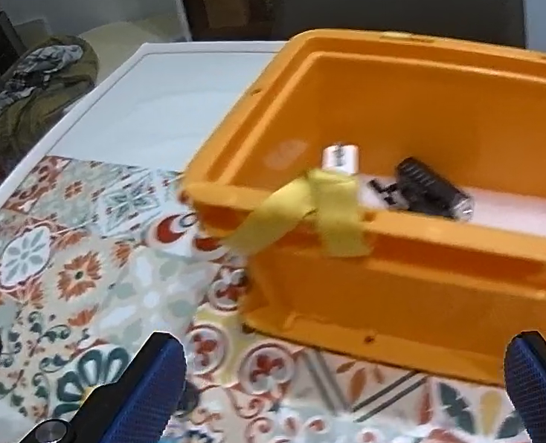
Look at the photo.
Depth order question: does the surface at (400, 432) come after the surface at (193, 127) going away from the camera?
No.

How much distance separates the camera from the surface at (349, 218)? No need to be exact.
The depth of the surface at (349, 218) is 20 centimeters.

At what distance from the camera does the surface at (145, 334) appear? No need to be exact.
The surface at (145, 334) sits 36 centimeters from the camera.

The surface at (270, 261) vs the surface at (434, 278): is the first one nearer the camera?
No.

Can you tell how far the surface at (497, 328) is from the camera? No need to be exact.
The surface at (497, 328) appears at a camera distance of 24 centimeters.

